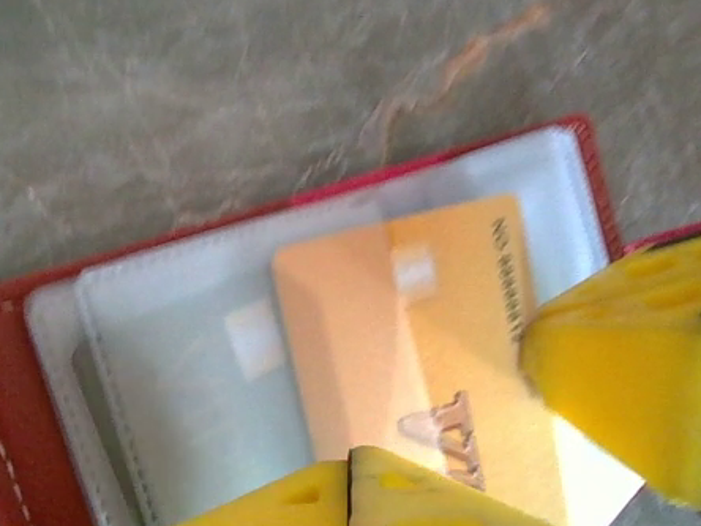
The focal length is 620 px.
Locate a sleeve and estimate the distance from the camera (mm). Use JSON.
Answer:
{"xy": [242, 348], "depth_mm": 96}

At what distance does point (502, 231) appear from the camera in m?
0.12

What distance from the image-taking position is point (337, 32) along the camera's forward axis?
0.420 ft

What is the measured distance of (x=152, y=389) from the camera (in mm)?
88

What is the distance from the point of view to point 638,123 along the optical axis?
0.662 feet

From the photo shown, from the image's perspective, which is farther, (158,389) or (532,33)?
(532,33)

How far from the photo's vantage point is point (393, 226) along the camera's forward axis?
0.11 meters

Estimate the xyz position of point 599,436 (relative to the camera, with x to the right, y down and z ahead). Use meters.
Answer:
(0.046, 0.032, 0.115)

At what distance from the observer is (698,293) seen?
0.361 feet

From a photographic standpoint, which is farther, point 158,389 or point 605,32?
point 605,32

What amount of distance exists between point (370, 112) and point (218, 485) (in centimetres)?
7.9

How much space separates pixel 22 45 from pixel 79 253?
32 mm

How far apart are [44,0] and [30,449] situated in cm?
6.6

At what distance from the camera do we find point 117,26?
0.328ft

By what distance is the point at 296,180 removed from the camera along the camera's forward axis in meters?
0.12

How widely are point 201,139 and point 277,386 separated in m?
0.04

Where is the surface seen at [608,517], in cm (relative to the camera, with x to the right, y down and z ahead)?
(6.1, 6.0, 14.6)

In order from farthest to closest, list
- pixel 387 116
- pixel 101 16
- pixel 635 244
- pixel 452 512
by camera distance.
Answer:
pixel 635 244 > pixel 387 116 > pixel 101 16 > pixel 452 512
